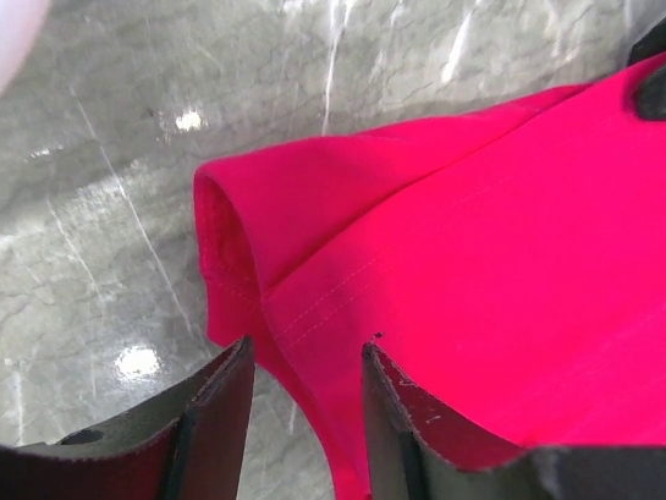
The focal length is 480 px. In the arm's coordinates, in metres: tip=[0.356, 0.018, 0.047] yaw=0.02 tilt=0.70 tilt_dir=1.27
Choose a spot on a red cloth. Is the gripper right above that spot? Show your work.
Red cloth: pixel (524, 243)
Going straight down, the gripper lands at: (297, 339)
Error right in the image ~ 0.088 m
Error up in the image ~ 0.031 m
Image right, in the arm's axes = (cos(yaw), sin(yaw)) = (cos(0.02), sin(0.02)) = (1.000, 0.020)
Image up, in the arm's axes = (-sin(yaw), cos(yaw)) = (-0.020, 1.000)
Move = error right * image right + error up * image up = 0.088 * (1.000, 0.020) + 0.031 * (-0.020, 1.000) = (0.087, 0.033) m
Goal = tip + move = (0.356, 0.018) + (0.087, 0.033) = (0.443, 0.051) m
Distance to move = sqrt(0.087**2 + 0.033**2) = 0.093 m
Lined up (within 0.02 m)? 0.093 >= 0.02, so no
